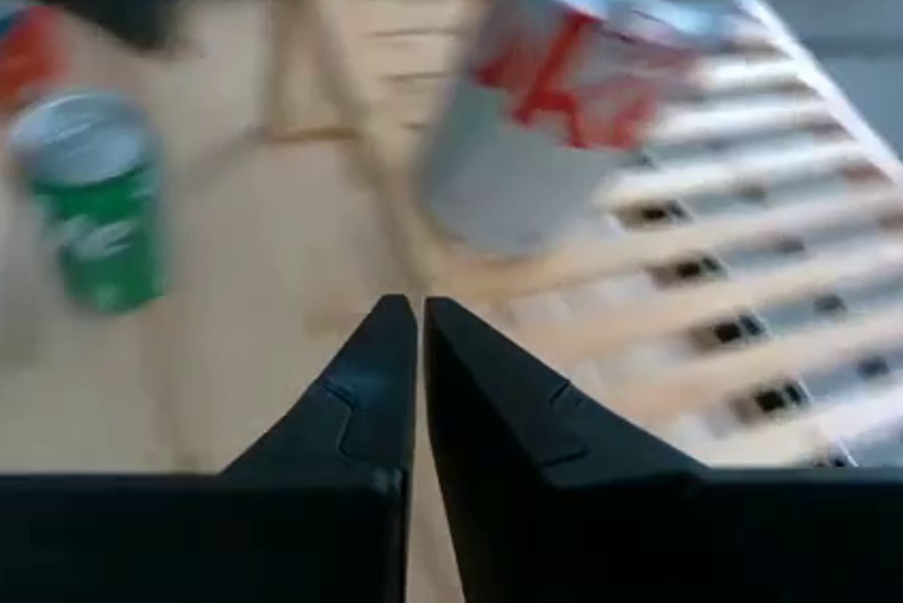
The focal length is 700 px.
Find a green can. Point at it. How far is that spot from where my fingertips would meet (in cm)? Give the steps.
Where the fingertips would meet: at (433, 332), depth ≈ 10.9 cm
Green can: at (79, 135), depth ≈ 30.1 cm
Forward = object depth − fingertip depth = 30.1 − 10.9 = 19.2 cm
Right of the fingertips ≈ -13.5 cm
Down from the fingertips ≈ -5.3 cm
Straight-line distance = √(forward² + right² + down²) = √(19.2² + (-13.5)² + (-5.3)²) = 24.1 cm
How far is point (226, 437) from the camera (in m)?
0.36
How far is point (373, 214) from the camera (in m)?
0.46
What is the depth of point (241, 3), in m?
0.55
